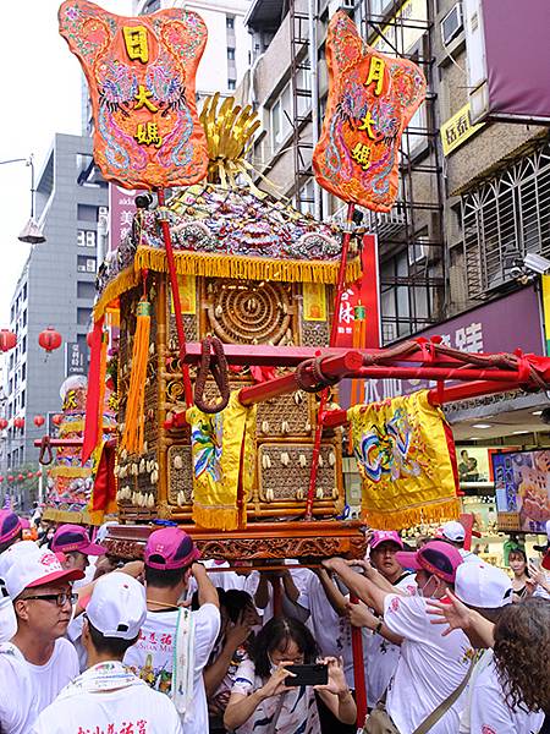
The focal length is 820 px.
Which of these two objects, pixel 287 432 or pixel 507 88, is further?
pixel 507 88

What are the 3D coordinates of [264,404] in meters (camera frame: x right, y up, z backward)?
(-0.07, -0.24, -5.30)

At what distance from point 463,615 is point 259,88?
21.5m

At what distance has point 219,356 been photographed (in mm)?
3812

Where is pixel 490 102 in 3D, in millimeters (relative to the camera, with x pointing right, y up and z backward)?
(2132, 2615, -8148)

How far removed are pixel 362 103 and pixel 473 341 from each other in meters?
5.02

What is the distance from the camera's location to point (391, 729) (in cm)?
351

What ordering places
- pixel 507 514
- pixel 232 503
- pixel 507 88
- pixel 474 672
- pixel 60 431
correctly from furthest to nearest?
pixel 60 431 → pixel 507 514 → pixel 507 88 → pixel 232 503 → pixel 474 672

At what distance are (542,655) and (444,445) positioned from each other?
1733mm

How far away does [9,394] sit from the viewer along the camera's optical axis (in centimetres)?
6234

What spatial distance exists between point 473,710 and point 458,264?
10.6 m

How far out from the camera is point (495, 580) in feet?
10.3

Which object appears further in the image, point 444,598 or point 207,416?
point 207,416

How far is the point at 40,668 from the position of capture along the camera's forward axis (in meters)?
2.94

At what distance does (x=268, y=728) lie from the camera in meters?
3.76

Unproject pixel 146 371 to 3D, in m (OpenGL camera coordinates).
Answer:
(-0.79, -0.03, -5.04)

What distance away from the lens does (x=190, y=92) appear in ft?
16.6

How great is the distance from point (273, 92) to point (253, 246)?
56.2 feet

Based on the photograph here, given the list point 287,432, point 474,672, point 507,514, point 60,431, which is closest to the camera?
point 474,672

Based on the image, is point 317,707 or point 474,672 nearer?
point 474,672

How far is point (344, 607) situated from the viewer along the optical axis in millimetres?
4477

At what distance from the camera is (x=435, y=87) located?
13.3m

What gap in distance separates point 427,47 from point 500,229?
13.3 feet
